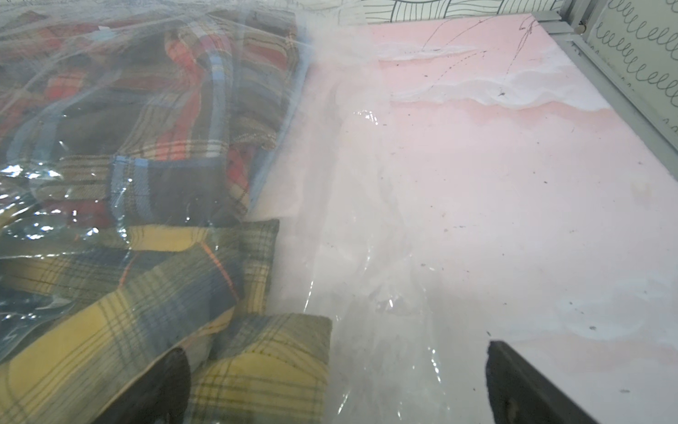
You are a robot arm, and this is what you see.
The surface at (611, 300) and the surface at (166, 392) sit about 20.5 centimetres from each other.
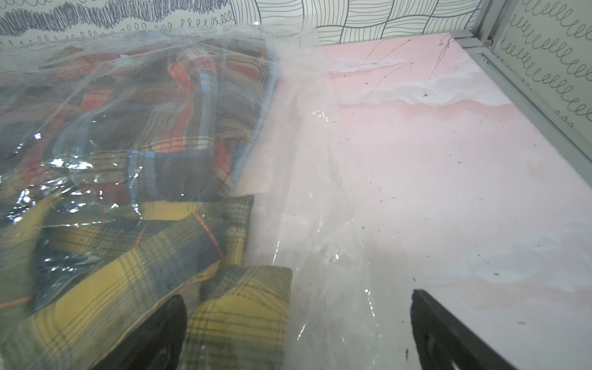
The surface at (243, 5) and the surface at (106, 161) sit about 29.7 centimetres from each other.
